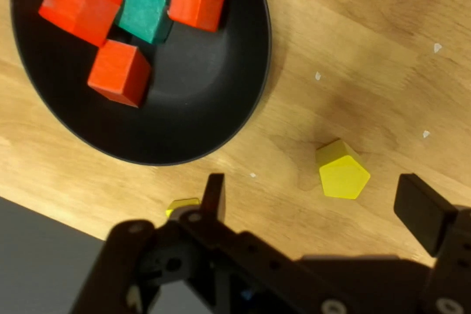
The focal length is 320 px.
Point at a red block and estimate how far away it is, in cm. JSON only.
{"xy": [120, 73], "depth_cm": 23.3}
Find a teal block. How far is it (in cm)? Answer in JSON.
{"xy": [141, 18], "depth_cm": 23.4}
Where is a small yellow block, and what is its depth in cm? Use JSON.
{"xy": [345, 175], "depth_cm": 24.9}
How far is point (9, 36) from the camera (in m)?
0.278
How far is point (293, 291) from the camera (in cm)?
7.2
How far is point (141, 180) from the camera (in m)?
0.317
